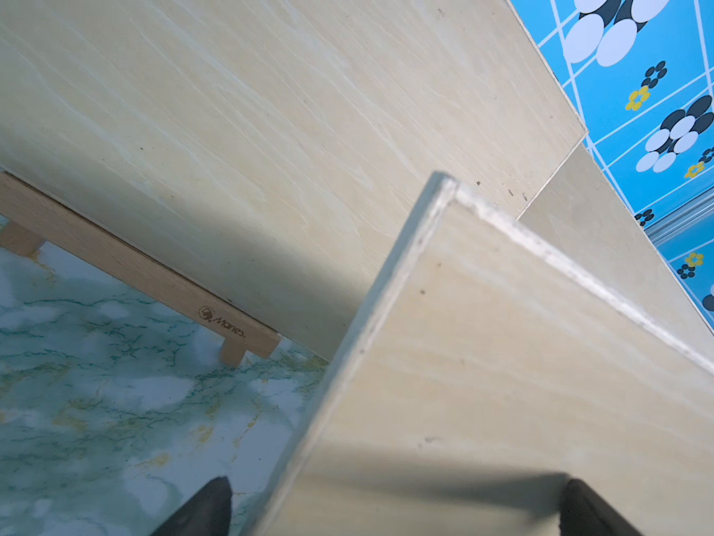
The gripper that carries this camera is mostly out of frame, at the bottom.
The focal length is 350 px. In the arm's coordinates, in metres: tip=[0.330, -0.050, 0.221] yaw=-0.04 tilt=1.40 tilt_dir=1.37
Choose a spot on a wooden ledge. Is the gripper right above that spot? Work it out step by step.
Wooden ledge: pixel (123, 263)
Spot straight below the gripper: (389, 499)
Offset right in the image ≈ -0.103 m
Offset up in the image ≈ 0.158 m
Image right, in the arm's axes = (cos(yaw), sin(yaw)) = (cos(-0.04), sin(-0.04)) = (0.999, -0.040)
Image up, in the arm's axes = (-sin(yaw), cos(yaw)) = (0.040, 0.999)
Move = offset right × image right + offset up × image up = -0.103 × (0.999, -0.040) + 0.158 × (0.040, 0.999) = (-0.097, 0.162) m
Goal = tip + move = (0.330, -0.050) + (-0.097, 0.162) = (0.233, 0.112) m
Distance to move = √((-0.097)² + 0.162²) = 0.189 m
Lined up (within 0.02 m)? 0.189 ≥ 0.02, so no
